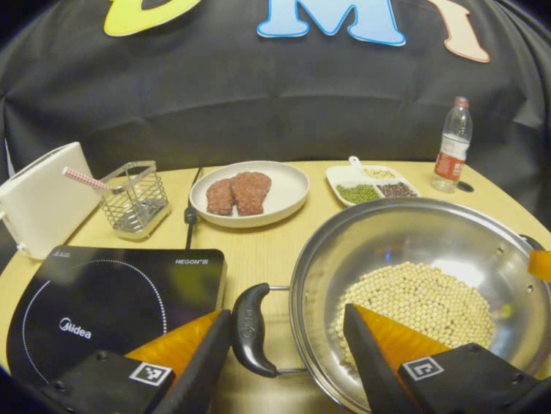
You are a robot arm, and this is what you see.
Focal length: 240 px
The depth at the steel pot at (434, 237) is 9.4 inches.
Of pixel (456, 113) and the induction cooktop at (105, 303), the one with the larger depth is pixel (456, 113).
Taking depth into account, the induction cooktop at (105, 303) and the steel pot at (434, 237) are 14.9 inches apart.
Checking pixel (457, 310) against pixel (374, 136), the farther from the camera turns out to be pixel (374, 136).
The camera sees pixel (106, 231) at a depth of 15.0 inches.
The distance between the camera and pixel (374, 258) comes out to 9.7 inches.
The real-world distance between pixel (374, 136) and pixel (374, 258) is approximately 16.7 inches.
